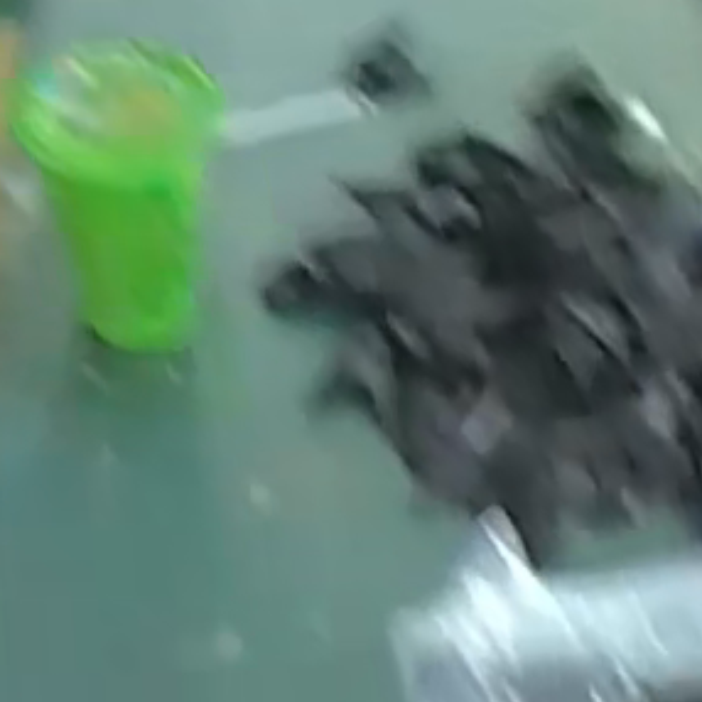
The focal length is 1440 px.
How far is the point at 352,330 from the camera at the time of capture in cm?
69.3

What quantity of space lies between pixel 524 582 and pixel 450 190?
0.241 m

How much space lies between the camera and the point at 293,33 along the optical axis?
0.960 meters

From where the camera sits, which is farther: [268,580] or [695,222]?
[695,222]

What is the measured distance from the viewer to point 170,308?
0.651m

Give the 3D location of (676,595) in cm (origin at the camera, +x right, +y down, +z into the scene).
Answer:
(13.4, 10.0, 58.5)

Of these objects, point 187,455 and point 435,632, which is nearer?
point 435,632

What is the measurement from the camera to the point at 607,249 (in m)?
0.715

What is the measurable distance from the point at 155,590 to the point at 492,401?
0.175 m

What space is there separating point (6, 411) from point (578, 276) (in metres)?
0.280

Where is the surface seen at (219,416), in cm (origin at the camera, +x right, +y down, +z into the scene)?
(-6.2, 3.1, 67.8)

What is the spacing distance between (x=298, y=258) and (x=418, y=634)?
0.219 metres

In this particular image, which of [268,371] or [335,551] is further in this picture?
[268,371]

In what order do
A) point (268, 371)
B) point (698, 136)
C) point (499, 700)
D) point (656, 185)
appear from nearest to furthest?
point (499, 700) < point (268, 371) < point (656, 185) < point (698, 136)

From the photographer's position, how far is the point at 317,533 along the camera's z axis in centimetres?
63.0

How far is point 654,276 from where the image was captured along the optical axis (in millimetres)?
719

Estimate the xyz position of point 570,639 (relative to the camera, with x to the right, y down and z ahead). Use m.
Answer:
(0.089, 0.117, 0.576)

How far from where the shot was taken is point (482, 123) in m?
0.797

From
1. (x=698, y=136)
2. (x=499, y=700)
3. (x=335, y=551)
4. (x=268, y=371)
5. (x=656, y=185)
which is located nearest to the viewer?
(x=499, y=700)

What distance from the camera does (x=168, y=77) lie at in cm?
63.3

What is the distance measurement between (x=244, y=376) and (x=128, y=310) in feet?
0.218

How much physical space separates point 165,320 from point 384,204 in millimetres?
150

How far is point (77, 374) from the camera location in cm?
67.7
